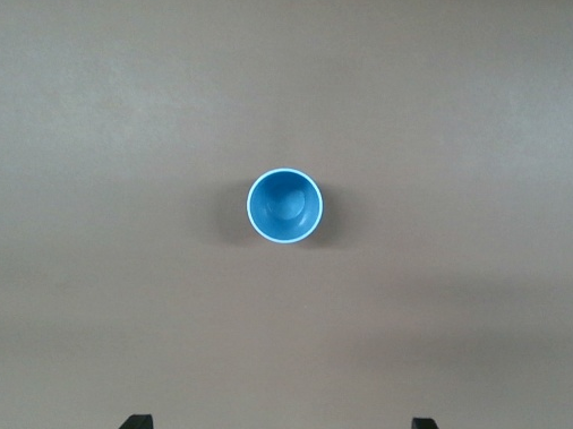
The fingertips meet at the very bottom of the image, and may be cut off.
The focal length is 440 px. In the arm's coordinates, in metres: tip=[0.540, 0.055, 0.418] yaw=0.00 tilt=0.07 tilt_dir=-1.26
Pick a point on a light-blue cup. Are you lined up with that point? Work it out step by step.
Light-blue cup: pixel (283, 198)
Spot straight below the gripper: (297, 256)
Gap right in the picture ≈ -0.015 m
Gap up in the picture ≈ 0.075 m
Picture right, in the arm's axes = (cos(yaw), sin(yaw)) = (cos(0.00), sin(0.00)) = (1.000, 0.000)
Picture up, in the arm's axes = (-sin(yaw), cos(yaw)) = (0.000, 1.000)
Move = gap right × picture right + gap up × picture up = -0.015 × (1.000, 0.000) + 0.075 × (0.000, 1.000) = (-0.015, 0.075) m
Target = tip + move = (0.540, 0.055) + (-0.015, 0.075) = (0.525, 0.130) m
Length of the move = √((-0.015)² + 0.075²) = 0.076 m
Lined up (within 0.02 m)? 0.076 ≥ 0.02, so no
